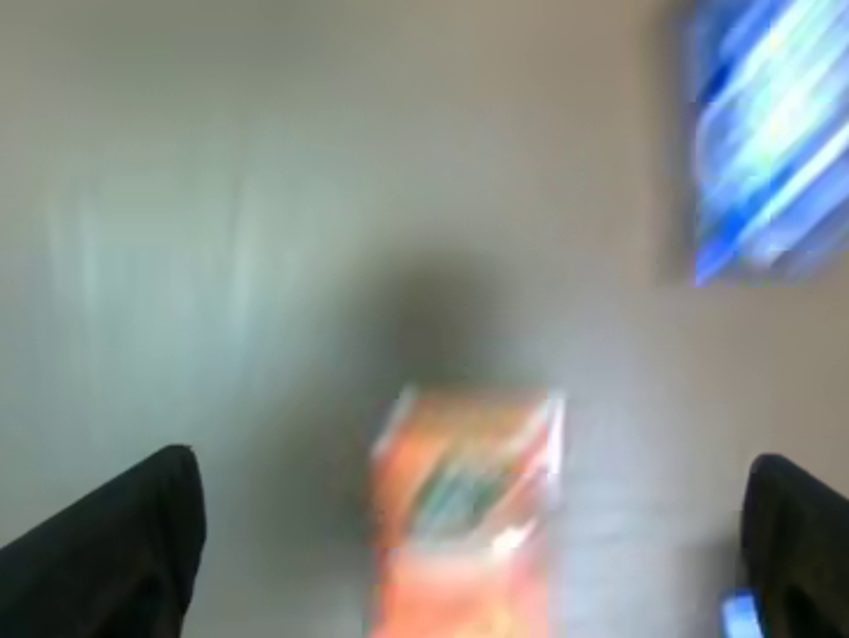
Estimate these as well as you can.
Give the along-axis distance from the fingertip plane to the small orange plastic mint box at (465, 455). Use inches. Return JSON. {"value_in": 2.7}
